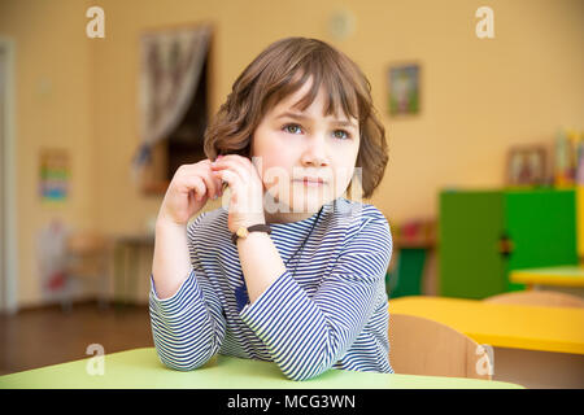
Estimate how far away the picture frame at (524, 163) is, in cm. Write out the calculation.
Endpoints: (505, 165), (548, 165)
True size ≈ 28.5 cm
Apparent size = 548 − 505 = 43 px
Focal length ≈ 690 px
Depth = focal length × true size ÷ apparent size = 690 × 28.5 ÷ 43 = 457.3 cm
